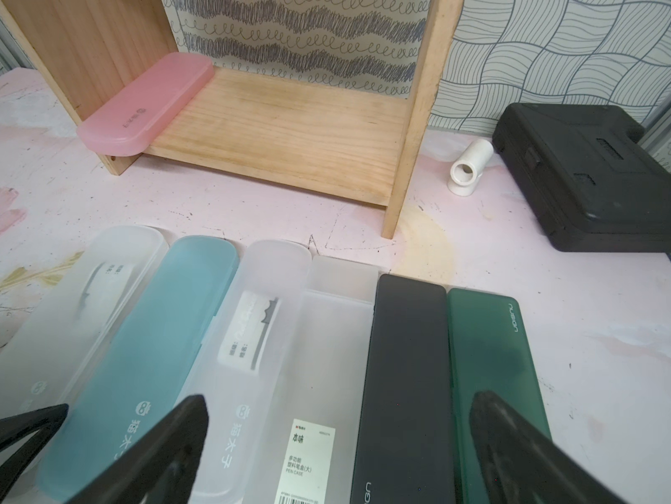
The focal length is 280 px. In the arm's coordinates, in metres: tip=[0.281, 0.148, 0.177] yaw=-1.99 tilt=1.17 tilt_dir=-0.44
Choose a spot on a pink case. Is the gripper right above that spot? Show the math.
Pink case: at (142, 109)
Going straight down, the gripper lands at: (328, 459)
Error right in the picture: about -0.233 m
Error up in the picture: about 0.308 m
Picture right, in the arm's axes = (cos(yaw), sin(yaw)) = (cos(-1.99), sin(-1.99)) = (-0.407, -0.913)
Picture up, in the arm's axes = (-sin(yaw), cos(yaw)) = (0.913, -0.407)
Move = error right * picture right + error up * picture up = -0.233 * (-0.407, -0.913) + 0.308 * (0.913, -0.407) = (0.376, 0.087) m
Target = tip + move = (0.281, 0.148) + (0.376, 0.087) = (0.657, 0.235) m
Length of the move = sqrt(0.376^2 + 0.087^2) = 0.386 m
Lined up (within 0.02 m)? 0.386 >= 0.02, so no
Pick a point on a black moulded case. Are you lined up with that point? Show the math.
Black moulded case: at (591, 174)
Going straight down, the gripper lands at: (328, 459)
Error right in the picture: about 0.307 m
Error up in the picture: about 0.261 m
Picture right, in the arm's axes = (cos(yaw), sin(yaw)) = (cos(-1.99), sin(-1.99)) = (-0.407, -0.913)
Picture up, in the arm's axes = (-sin(yaw), cos(yaw)) = (0.913, -0.407)
Move = error right * picture right + error up * picture up = 0.307 * (-0.407, -0.913) + 0.261 * (0.913, -0.407) = (0.113, -0.387) m
Target = tip + move = (0.281, 0.148) + (0.113, -0.387) = (0.394, -0.239) m
Length of the move = sqrt(0.113^2 + (-0.387)^2) = 0.403 m
Lined up (within 0.02 m)? 0.403 >= 0.02, so no
